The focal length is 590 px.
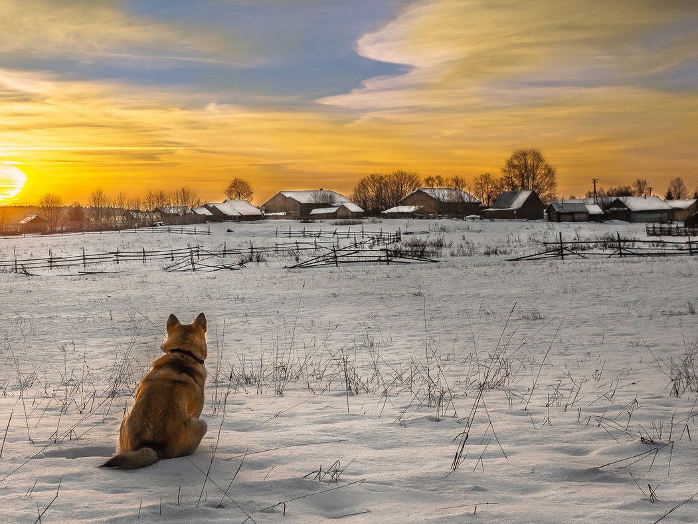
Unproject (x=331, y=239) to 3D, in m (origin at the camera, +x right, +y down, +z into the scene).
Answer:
(-1.77, -2.21, 56.74)

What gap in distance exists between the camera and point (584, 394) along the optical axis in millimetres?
6975

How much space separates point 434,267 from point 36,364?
23.4 meters

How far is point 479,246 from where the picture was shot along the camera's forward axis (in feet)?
151

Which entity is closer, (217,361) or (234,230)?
(217,361)

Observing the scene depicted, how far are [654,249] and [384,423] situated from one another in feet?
123

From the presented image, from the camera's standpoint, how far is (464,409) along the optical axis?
6.07 meters

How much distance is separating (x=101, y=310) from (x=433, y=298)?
415 inches

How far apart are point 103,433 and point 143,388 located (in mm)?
1359

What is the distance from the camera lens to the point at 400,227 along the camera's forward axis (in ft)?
240

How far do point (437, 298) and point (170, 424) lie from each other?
16.0 metres

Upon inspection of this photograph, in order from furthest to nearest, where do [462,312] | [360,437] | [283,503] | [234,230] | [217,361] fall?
[234,230]
[462,312]
[217,361]
[360,437]
[283,503]

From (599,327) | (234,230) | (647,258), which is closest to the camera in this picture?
(599,327)

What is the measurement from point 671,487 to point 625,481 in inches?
10.3

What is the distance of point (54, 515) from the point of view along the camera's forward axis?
323 centimetres

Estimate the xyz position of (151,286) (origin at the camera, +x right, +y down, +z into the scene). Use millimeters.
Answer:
(-8708, 1069, 25240)

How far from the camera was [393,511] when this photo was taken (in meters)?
3.50

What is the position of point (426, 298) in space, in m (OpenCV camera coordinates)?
(2.51, 1.20, 19.35)

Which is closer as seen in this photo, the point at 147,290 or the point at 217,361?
the point at 217,361

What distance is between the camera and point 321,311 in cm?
1703

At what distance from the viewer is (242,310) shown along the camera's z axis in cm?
1739

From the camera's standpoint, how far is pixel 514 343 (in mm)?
11737

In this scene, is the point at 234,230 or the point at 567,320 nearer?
the point at 567,320
